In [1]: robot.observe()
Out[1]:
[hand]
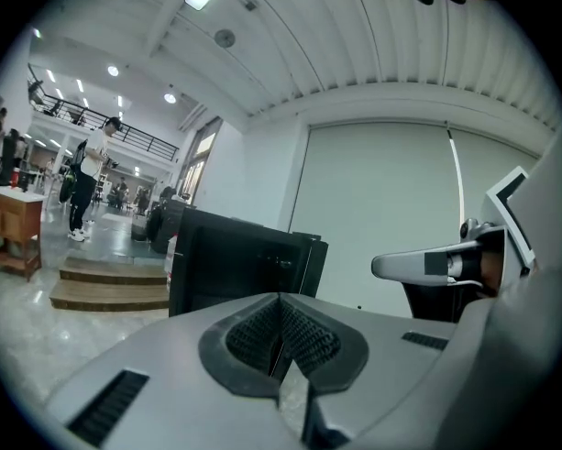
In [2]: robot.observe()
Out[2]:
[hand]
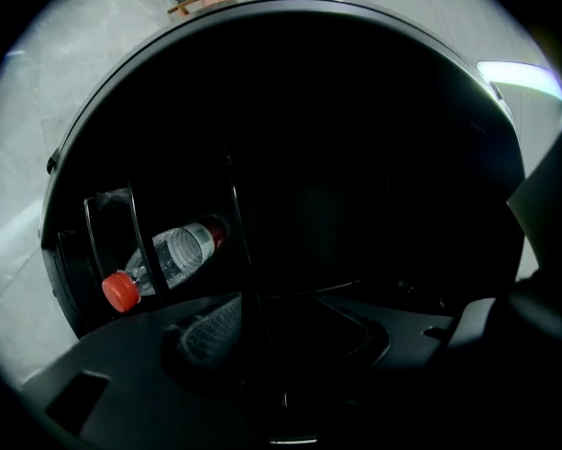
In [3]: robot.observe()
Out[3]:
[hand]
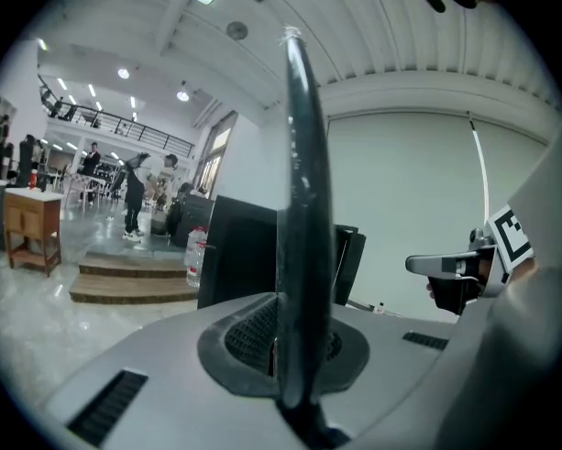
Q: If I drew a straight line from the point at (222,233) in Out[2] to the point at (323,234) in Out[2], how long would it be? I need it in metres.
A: Looks like 0.23 metres.
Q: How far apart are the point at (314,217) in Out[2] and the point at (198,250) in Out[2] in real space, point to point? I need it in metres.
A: Approximately 0.25 metres.
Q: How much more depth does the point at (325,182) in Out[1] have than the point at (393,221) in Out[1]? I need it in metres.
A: Looks like 0.46 metres.
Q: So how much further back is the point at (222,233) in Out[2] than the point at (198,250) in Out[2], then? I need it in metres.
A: 0.07 metres behind.
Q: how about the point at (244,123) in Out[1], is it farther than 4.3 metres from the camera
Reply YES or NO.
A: NO.
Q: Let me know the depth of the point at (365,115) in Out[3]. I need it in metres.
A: Looks like 1.41 metres.
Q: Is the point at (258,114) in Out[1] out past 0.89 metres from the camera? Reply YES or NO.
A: YES.
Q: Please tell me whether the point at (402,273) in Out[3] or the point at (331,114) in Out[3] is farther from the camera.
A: The point at (331,114) in Out[3] is the farther one.
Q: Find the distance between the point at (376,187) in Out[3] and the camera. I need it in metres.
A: I'd say 1.31 metres.
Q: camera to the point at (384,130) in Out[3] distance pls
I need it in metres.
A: Maybe 1.26 metres.
